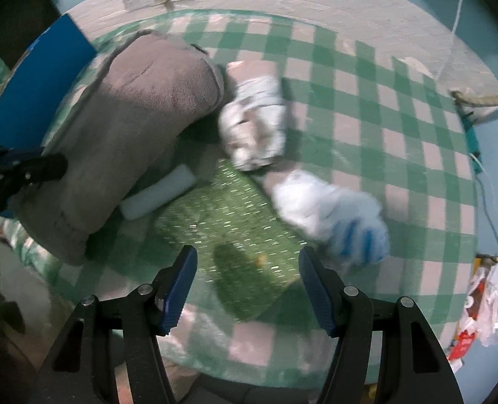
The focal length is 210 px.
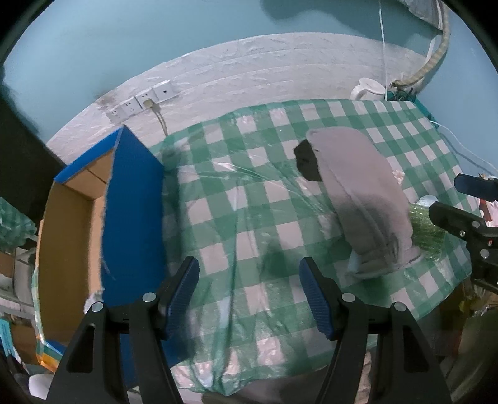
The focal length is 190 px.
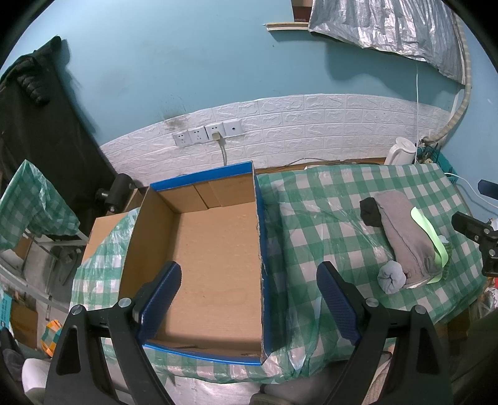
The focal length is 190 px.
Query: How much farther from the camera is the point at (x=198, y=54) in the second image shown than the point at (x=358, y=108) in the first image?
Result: 0.312 m
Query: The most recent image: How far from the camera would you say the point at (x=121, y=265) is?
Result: 0.404 m
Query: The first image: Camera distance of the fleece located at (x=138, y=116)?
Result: 0.116 m
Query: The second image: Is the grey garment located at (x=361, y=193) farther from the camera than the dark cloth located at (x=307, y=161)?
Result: No
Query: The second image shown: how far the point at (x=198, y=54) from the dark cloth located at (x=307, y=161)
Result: 0.611 m
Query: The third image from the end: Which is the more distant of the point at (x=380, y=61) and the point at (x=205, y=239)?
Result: The point at (x=380, y=61)
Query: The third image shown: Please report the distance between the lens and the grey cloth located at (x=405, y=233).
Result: 0.260 m
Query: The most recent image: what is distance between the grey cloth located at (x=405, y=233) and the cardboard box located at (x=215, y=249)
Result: 0.375 m
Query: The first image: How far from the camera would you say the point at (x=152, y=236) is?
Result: 0.159 m
